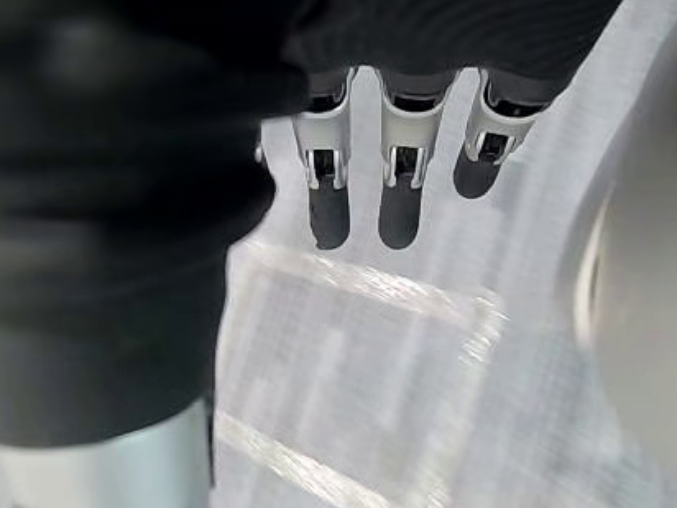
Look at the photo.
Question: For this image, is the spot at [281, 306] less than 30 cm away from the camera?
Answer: No.

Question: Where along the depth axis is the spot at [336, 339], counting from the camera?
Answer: Looks like 67.1 cm.

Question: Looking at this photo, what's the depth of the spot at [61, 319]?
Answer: About 4.8 cm.

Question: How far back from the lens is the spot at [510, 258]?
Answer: Somewhere near 57.9 cm.

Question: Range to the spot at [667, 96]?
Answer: Roughly 17.3 cm from the viewpoint.

